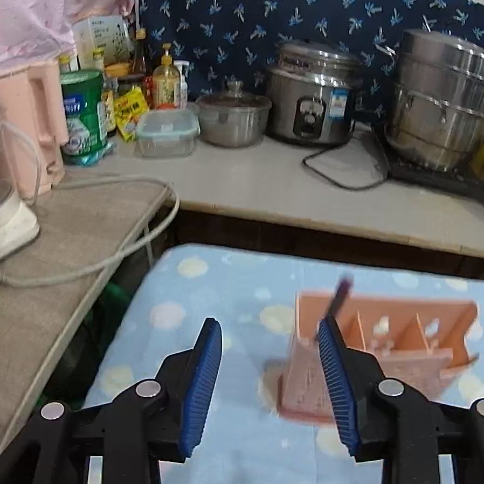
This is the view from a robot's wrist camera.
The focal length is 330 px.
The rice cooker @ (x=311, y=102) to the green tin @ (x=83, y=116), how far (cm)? It's about 52.5cm.
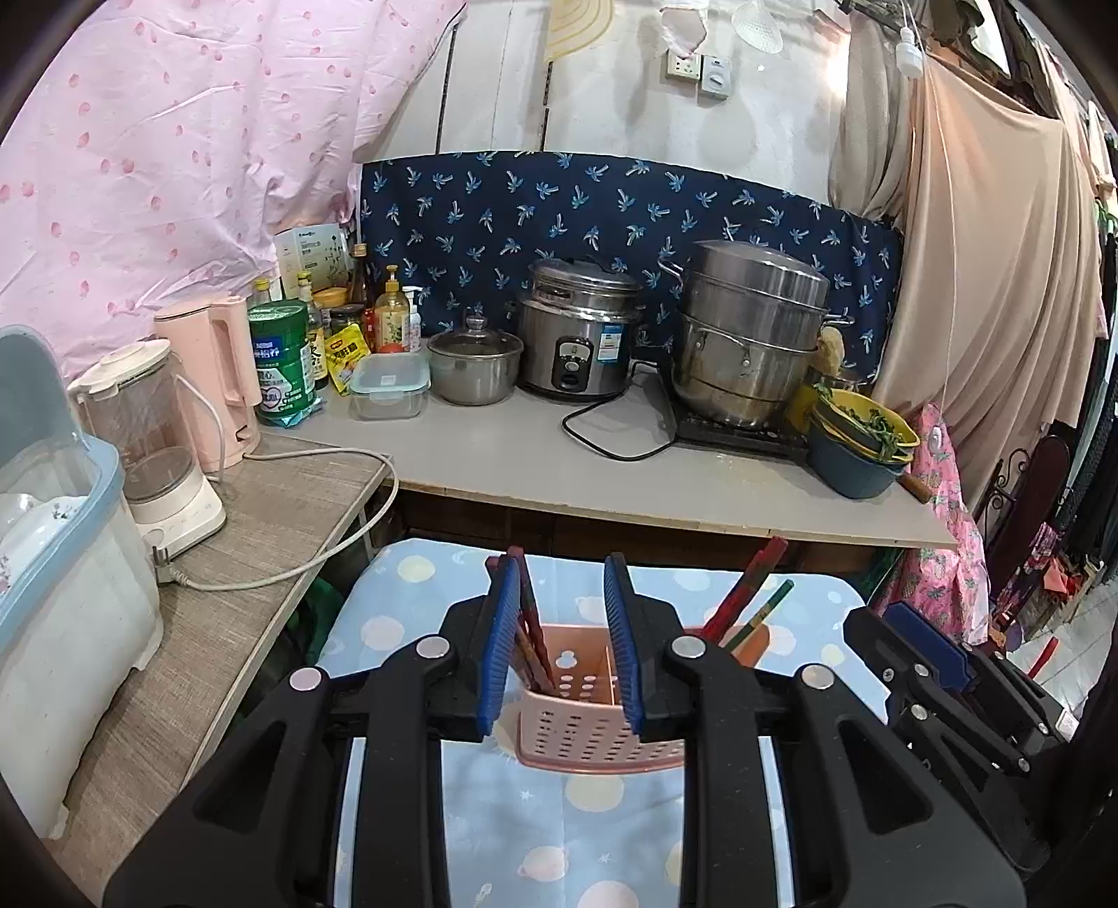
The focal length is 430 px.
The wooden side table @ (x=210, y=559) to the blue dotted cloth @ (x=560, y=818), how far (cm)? It's about 44.5cm.
